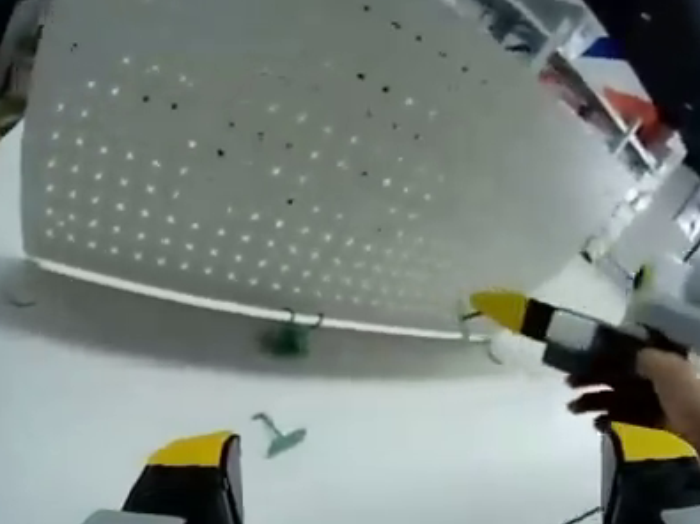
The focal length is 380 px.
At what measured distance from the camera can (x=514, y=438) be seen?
45.6 centimetres

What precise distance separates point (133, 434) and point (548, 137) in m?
0.498

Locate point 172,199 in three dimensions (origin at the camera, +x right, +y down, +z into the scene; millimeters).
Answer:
(-160, -54, 307)

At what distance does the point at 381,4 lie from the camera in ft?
0.774

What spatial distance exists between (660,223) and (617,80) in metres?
2.211

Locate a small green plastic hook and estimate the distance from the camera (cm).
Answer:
[279, 438], 31.6 cm

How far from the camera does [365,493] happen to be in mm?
311

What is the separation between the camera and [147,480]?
7.5 centimetres

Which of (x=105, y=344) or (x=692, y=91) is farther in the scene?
(x=692, y=91)

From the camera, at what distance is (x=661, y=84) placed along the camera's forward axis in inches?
103.93

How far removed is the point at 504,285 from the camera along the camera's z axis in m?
0.523

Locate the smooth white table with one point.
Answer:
(61, 358)

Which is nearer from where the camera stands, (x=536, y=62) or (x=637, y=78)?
(x=536, y=62)

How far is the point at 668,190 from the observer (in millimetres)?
3751

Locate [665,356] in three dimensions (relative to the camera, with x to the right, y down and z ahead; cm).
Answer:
(19.9, 6.3, 17.3)

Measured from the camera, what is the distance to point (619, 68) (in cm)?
278.8

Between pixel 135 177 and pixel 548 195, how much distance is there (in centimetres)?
45.4

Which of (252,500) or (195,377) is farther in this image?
(195,377)

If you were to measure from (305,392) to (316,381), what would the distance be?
2.2 centimetres
